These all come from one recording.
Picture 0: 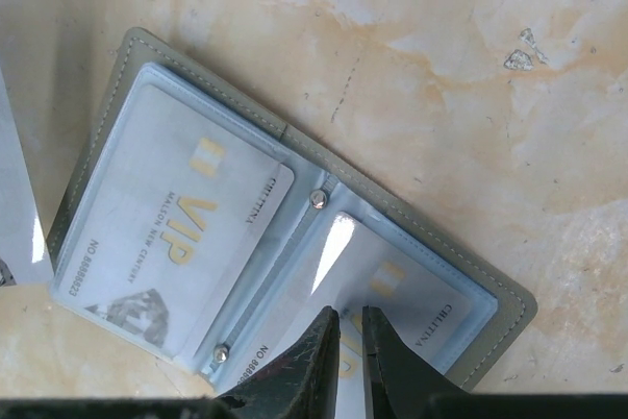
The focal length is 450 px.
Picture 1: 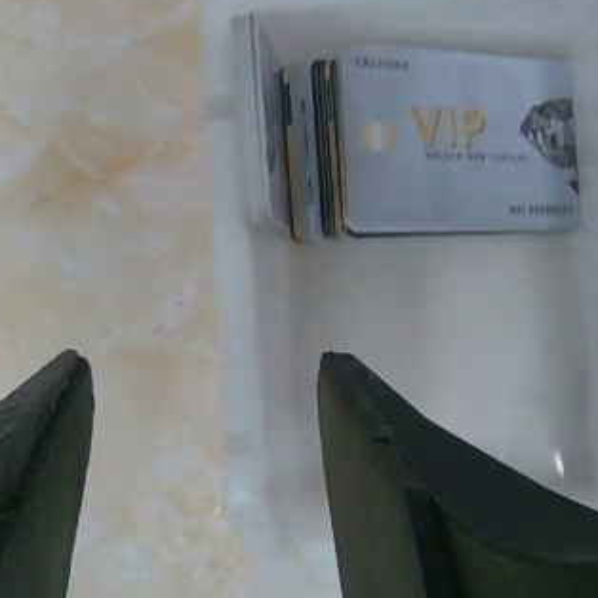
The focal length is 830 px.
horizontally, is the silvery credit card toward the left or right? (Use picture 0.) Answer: left
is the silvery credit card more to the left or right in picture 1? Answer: right
